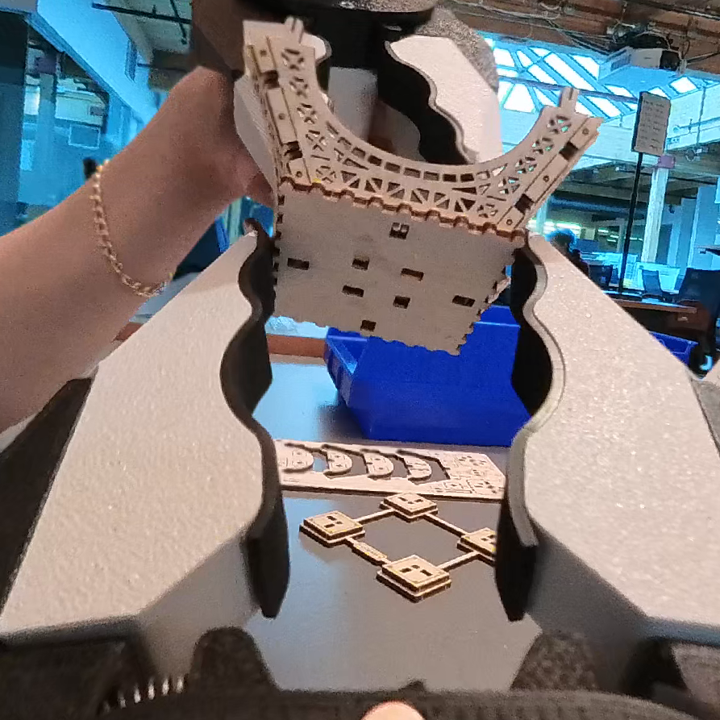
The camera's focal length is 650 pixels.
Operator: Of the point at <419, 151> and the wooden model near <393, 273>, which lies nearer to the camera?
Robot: The wooden model near <393, 273>
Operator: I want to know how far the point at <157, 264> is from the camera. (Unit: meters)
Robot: 0.31 meters
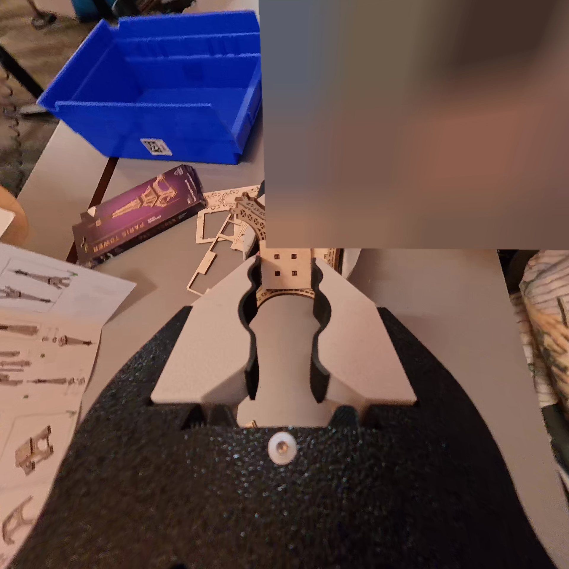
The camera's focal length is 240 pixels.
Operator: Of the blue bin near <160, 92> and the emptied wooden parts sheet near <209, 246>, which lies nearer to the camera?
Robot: The emptied wooden parts sheet
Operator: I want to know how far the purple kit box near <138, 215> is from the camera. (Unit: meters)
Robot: 0.36 meters
